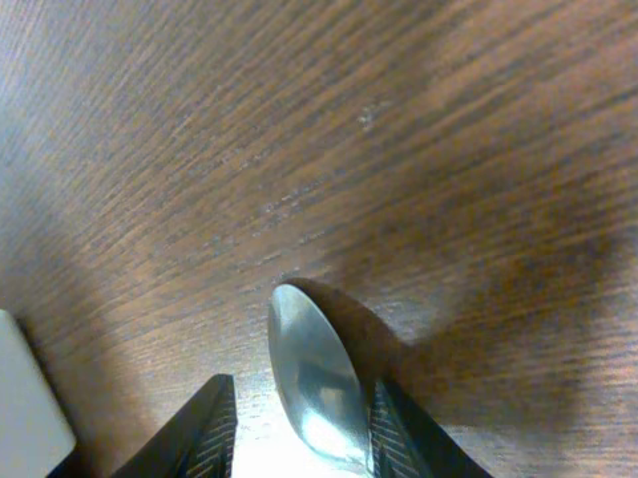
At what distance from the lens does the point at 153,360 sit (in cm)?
14.9

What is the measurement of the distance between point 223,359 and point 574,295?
93 millimetres

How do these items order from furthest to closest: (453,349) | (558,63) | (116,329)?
(116,329) → (453,349) → (558,63)

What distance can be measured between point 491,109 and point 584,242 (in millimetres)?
25

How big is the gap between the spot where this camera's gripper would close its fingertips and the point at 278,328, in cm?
1.8

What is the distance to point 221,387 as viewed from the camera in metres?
0.084

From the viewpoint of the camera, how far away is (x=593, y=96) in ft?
0.206

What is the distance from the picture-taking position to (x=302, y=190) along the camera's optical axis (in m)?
0.095

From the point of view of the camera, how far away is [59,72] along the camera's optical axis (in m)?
0.132

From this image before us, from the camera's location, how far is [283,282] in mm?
105

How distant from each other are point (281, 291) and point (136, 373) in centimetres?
9.1

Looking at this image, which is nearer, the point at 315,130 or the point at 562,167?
the point at 562,167

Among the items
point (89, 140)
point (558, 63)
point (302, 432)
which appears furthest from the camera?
point (89, 140)

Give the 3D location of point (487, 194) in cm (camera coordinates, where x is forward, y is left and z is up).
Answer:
(7.4, -2.8, 0.8)

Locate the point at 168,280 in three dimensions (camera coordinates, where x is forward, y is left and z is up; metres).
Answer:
(0.132, 0.047, -0.013)

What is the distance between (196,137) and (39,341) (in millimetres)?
164

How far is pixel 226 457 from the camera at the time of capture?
0.085m

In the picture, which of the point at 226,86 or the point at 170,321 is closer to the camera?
the point at 226,86

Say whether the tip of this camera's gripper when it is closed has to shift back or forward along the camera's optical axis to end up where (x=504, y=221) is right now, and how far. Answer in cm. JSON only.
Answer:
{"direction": "back", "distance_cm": 2.1}

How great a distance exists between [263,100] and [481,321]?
6.3 cm

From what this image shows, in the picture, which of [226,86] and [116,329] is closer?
[226,86]

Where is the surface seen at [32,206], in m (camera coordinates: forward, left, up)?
(0.169, 0.117, 0.013)

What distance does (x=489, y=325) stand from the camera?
0.080 m

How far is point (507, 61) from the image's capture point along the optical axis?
0.067m

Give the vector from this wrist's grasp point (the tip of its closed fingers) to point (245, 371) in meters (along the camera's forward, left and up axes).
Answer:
(0.028, 0.017, -0.003)

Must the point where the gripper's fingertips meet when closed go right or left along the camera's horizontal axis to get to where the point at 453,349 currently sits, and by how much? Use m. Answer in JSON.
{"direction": "right", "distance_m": 0.031}

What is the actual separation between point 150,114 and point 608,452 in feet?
0.408
